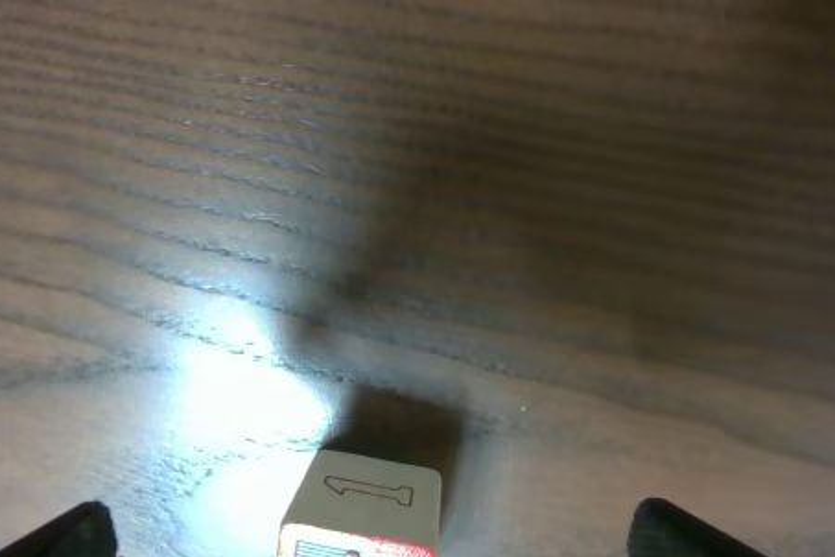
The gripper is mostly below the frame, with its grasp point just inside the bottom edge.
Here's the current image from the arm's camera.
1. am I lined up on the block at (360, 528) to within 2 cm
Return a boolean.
True
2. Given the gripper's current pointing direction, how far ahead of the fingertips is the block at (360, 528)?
Approximately 1.4 cm.
